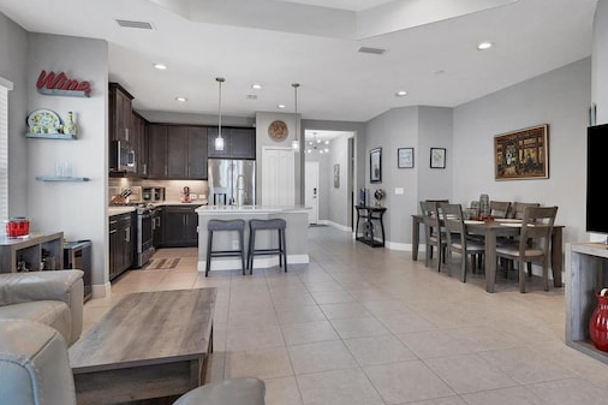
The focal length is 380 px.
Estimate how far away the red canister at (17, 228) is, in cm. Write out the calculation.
Opposite edges: (6, 227), (29, 227)
Real size ≈ 19.0 cm
Size in pixels = 29 − 6 = 23 px
Depth = focal length × real size ÷ size in pixels = 380 × 19.0 ÷ 23 = 313.9 cm
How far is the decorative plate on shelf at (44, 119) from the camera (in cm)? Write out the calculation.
Opposite edges: (26, 121), (62, 121)
Real size ≈ 35.1 cm
Size in pixels = 62 − 26 = 36 px
Depth = focal length × real size ÷ size in pixels = 380 × 35.1 ÷ 36 = 370.5 cm
